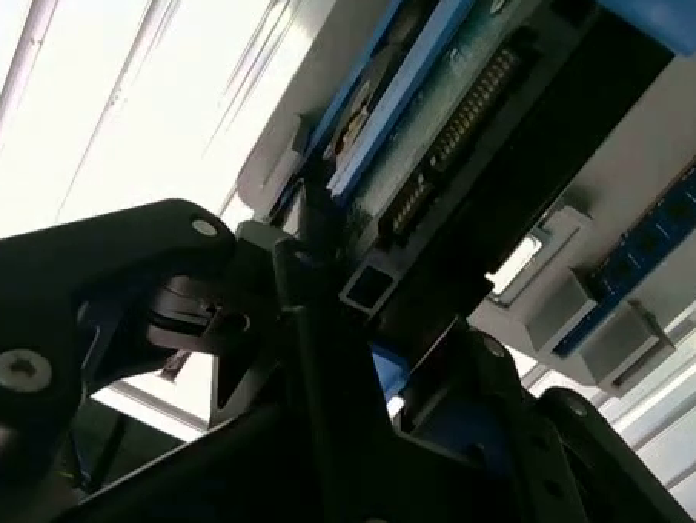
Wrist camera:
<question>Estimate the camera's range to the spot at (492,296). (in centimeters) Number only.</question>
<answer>27.4</answer>
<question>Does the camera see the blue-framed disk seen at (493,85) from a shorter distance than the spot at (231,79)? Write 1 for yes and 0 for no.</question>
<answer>1</answer>
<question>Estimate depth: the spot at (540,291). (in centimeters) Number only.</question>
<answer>27.8</answer>
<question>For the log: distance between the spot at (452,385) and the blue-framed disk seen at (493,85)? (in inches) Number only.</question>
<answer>2.2</answer>
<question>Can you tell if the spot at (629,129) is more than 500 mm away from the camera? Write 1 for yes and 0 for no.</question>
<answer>0</answer>
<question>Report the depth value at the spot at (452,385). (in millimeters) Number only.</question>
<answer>117</answer>
